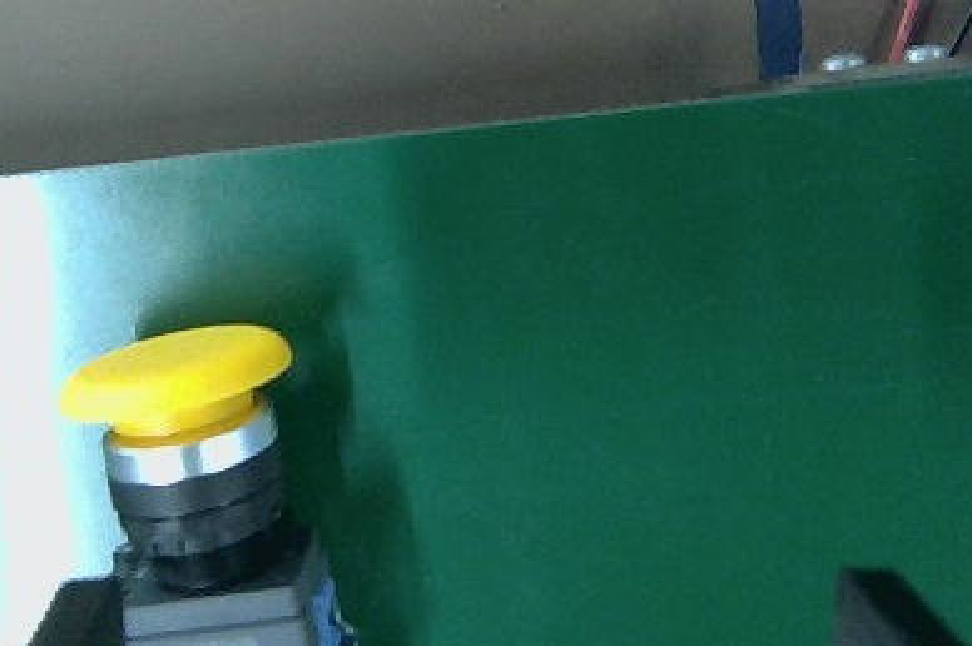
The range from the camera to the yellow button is 19.4 cm.
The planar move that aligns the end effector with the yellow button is 4.5 cm left and 1.9 cm up.
